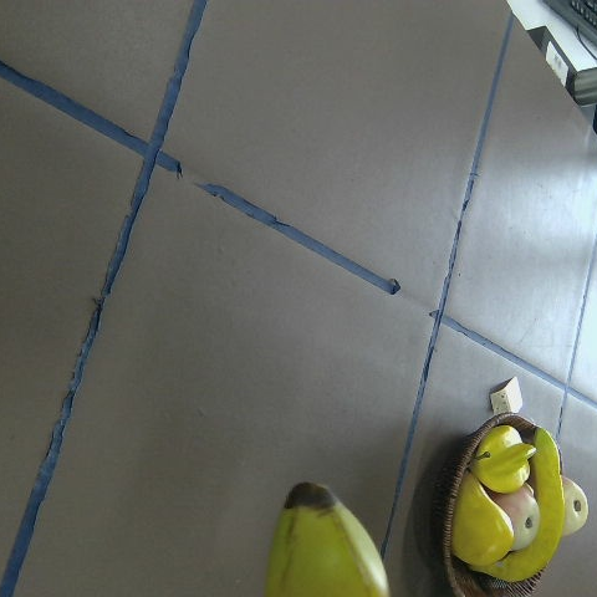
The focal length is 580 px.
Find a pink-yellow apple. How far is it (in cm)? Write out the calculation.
Position in the image: (575, 498)
Opposite edges: (575, 483), (575, 531)
Span in pixels = 531 - 483 = 48 px
True span ≈ 6.1 cm
Depth = focal length · true span / span in pixels = 580 · 6.1 / 48 = 73.7 cm
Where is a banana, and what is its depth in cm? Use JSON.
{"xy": [323, 554], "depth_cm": 20.9}
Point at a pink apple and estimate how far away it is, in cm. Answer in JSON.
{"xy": [520, 504], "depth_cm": 65.5}
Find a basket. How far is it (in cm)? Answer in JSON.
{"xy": [470, 578], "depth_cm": 67.3}
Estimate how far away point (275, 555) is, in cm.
22.6
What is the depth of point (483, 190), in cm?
69.5
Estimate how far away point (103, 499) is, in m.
0.393
